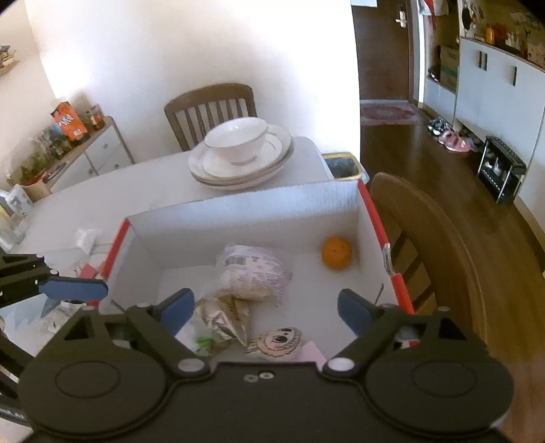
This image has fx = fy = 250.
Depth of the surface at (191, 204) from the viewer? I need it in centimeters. roughly 26.9 centimeters
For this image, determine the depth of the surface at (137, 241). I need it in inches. roughly 11.7 inches
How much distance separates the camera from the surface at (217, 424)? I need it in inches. roughly 1.4 inches
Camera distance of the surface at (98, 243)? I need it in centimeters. roughly 43.8 centimeters
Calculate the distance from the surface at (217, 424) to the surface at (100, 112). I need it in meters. roughly 1.538 meters
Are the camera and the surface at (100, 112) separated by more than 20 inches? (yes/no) yes
